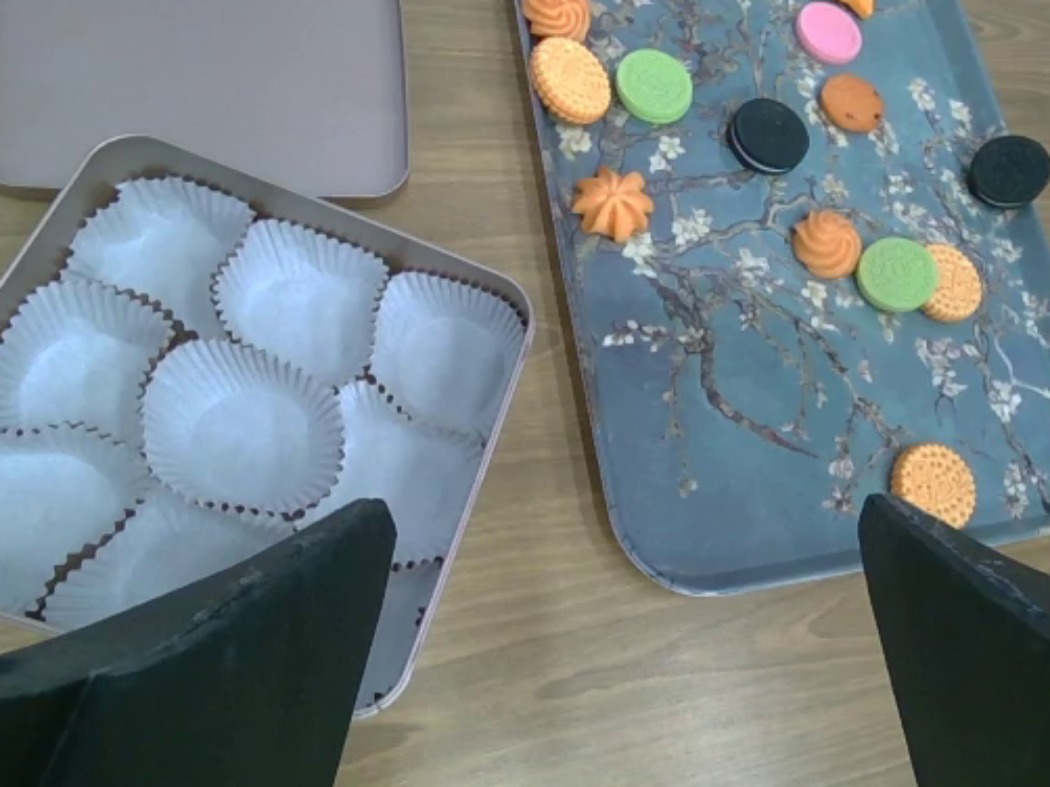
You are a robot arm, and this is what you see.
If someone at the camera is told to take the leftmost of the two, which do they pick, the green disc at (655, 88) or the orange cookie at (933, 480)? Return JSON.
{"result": "the green disc"}
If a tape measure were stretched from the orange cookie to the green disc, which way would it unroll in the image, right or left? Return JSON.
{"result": "left"}
